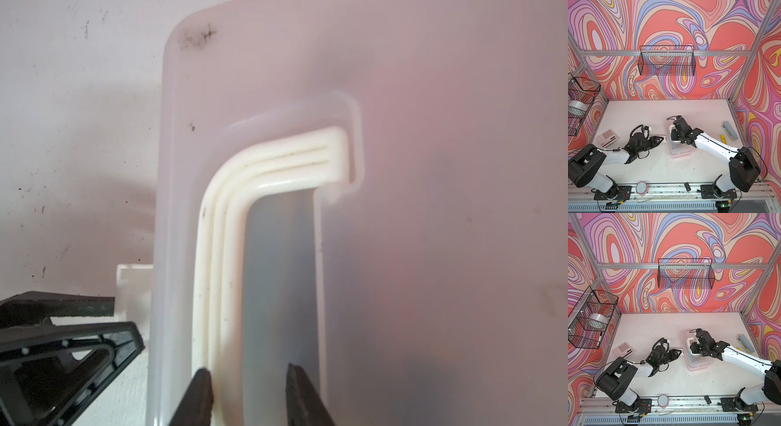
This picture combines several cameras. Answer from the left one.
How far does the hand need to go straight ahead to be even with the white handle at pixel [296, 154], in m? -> 0.032
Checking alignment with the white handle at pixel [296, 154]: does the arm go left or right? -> right
